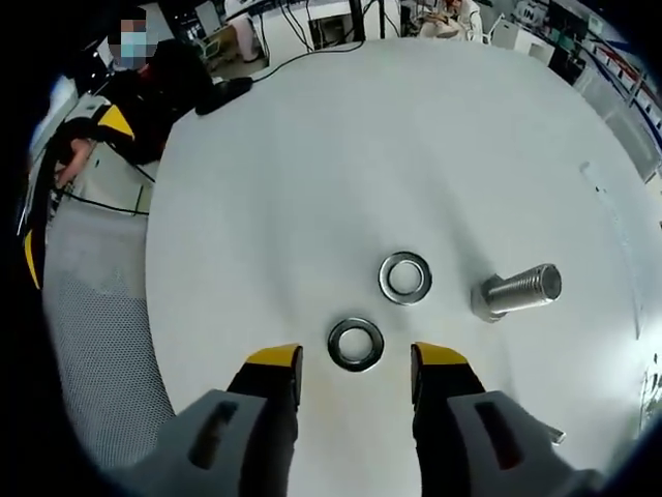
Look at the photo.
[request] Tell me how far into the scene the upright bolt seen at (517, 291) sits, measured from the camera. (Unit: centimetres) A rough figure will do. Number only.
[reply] 8
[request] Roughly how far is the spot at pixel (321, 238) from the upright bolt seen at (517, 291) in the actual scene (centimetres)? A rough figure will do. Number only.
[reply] 13
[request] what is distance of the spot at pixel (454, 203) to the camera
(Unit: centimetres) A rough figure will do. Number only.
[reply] 16
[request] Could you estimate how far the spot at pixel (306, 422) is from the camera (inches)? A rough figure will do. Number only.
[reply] 5
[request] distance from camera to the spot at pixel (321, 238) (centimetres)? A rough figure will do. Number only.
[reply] 16
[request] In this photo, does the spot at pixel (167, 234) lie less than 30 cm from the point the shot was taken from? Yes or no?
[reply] Yes
